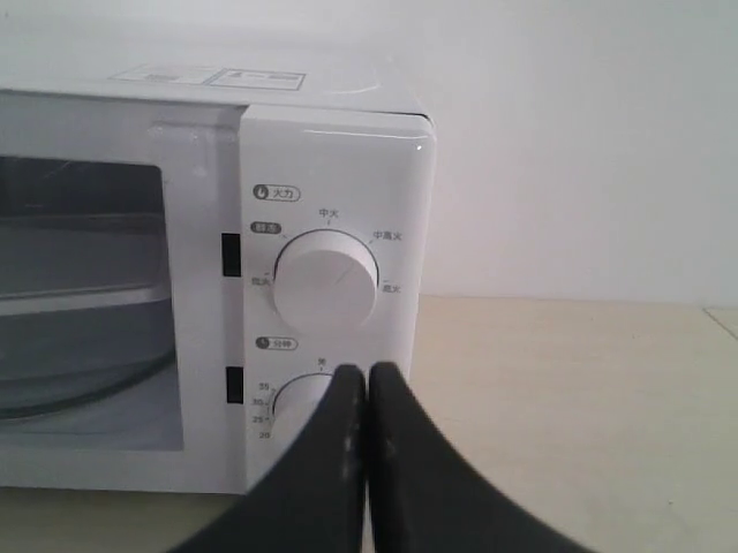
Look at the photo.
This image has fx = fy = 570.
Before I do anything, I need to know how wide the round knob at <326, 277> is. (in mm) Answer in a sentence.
For the round knob at <326, 277>, the width is 42 mm.
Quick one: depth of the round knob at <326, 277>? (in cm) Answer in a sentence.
The z-distance from the camera to the round knob at <326, 277> is 23.3 cm.
